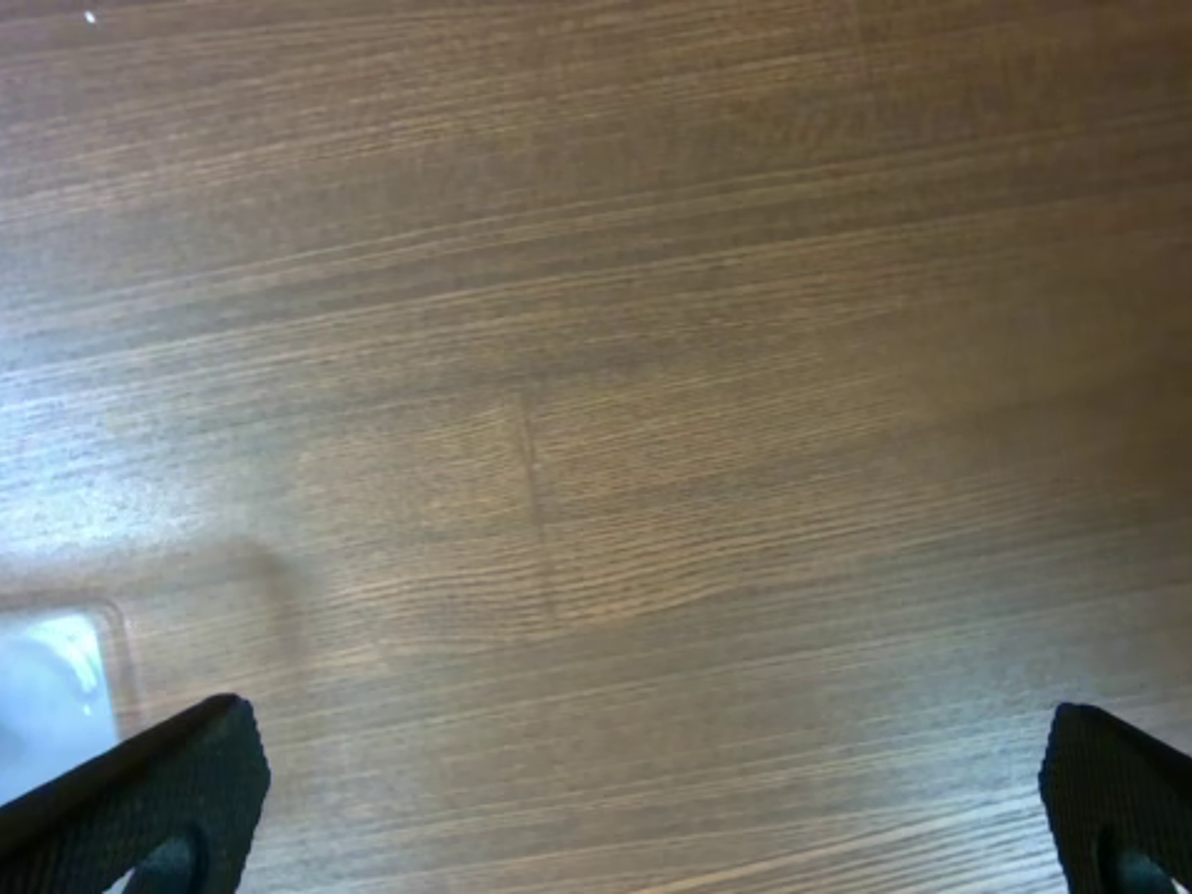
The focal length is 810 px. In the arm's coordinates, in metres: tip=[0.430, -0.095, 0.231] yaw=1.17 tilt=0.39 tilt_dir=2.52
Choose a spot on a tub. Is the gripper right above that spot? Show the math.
Tub: at (26, 676)
Spot straight below the gripper: (604, 501)
Offset right in the image ≈ -0.236 m
Offset up in the image ≈ -0.074 m
Image right, in the arm's axes = (cos(yaw), sin(yaw)) = (cos(1.17), sin(1.17)) = (0.390, 0.921)
Image up, in the arm's axes = (-sin(yaw), cos(yaw)) = (-0.921, 0.390)
Move = offset right * image right + offset up * image up = -0.236 * (0.390, 0.921) + (-0.074) * (-0.921, 0.390) = (-0.024, -0.246) m
New position = tip + move = (0.430, -0.095) + (-0.024, -0.246) = (0.406, -0.341) m
Distance to move = sqrt((-0.024)^2 + (-0.246)^2) = 0.247 m
Lined up (within 0.02 m)? 0.247 >= 0.02, so no
